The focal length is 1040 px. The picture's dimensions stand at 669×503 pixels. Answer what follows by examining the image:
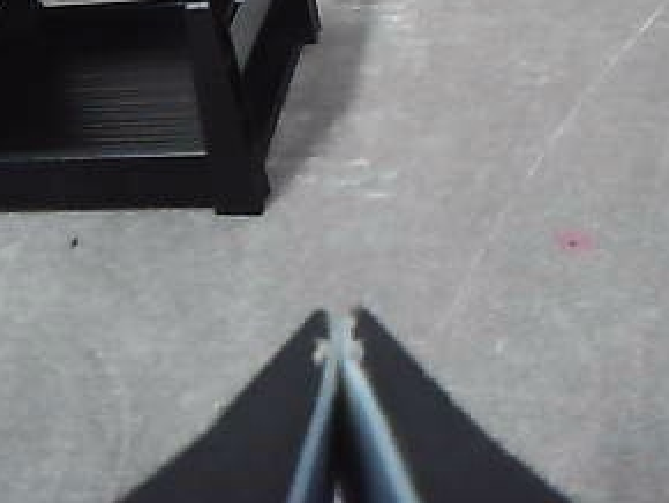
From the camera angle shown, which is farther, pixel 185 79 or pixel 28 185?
pixel 185 79

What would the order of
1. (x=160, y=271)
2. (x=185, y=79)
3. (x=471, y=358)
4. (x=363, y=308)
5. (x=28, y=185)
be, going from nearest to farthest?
(x=471, y=358)
(x=363, y=308)
(x=160, y=271)
(x=28, y=185)
(x=185, y=79)

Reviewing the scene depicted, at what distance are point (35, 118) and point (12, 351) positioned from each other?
0.117m

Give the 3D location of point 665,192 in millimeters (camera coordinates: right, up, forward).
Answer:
(101, 18, 318)

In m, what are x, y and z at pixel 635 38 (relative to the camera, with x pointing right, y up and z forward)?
(0.113, 0.080, 0.382)

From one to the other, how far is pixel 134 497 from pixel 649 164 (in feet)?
0.889

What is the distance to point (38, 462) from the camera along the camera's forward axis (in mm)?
281

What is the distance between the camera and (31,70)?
1.394 ft

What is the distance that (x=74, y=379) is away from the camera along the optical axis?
0.301 m

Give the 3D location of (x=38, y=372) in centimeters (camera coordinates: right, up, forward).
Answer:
(-8.5, -3.4, 30.4)

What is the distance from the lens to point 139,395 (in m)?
0.292

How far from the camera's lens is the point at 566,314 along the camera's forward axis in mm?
289

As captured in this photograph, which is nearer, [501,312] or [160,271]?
[501,312]

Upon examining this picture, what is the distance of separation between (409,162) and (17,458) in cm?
15.2

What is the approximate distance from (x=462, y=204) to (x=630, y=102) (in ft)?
0.247

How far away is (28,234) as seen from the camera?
0.354 meters

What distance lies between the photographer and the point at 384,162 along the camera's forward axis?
0.352 metres

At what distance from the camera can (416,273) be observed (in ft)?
1.019

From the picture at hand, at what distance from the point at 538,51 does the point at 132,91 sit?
15.7 centimetres

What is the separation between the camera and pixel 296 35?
40.8 centimetres

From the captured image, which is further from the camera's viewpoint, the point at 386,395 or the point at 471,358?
the point at 471,358

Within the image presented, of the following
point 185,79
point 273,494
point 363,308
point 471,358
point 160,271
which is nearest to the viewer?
point 273,494

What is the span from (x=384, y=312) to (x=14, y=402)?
0.347 ft
